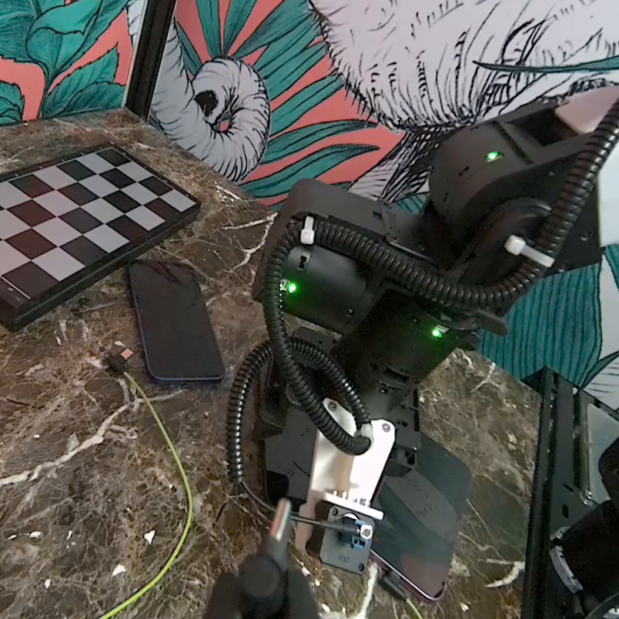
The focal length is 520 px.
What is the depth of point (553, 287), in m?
0.670
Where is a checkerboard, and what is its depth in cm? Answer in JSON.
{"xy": [25, 235], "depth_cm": 46.2}
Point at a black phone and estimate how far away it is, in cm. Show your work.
Pixel: (179, 342)
Edges: (140, 329), (208, 314)
Size in pixels = sqrt((208 - 140)^2 + (329 - 314)^2) = 70 px
Real size: about 6.9 cm
Depth = focal length * real size / size in pixels = 520 * 6.9 / 70 = 51.3 cm
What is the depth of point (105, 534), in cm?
33.1
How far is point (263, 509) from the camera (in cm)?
38.1
